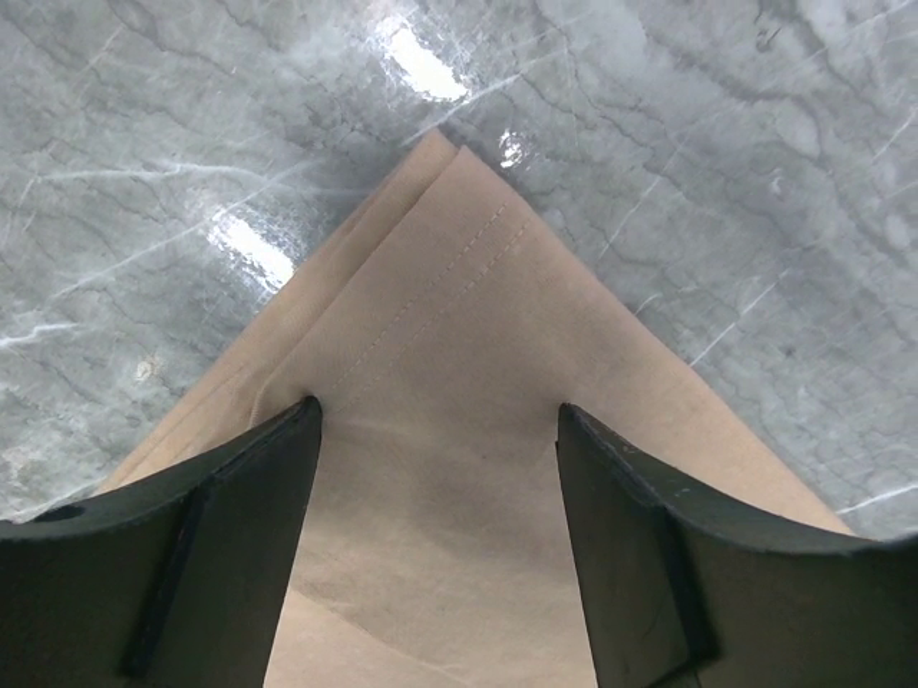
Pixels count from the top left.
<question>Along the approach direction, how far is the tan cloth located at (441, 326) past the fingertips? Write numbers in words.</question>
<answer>Sixteen millimetres</answer>
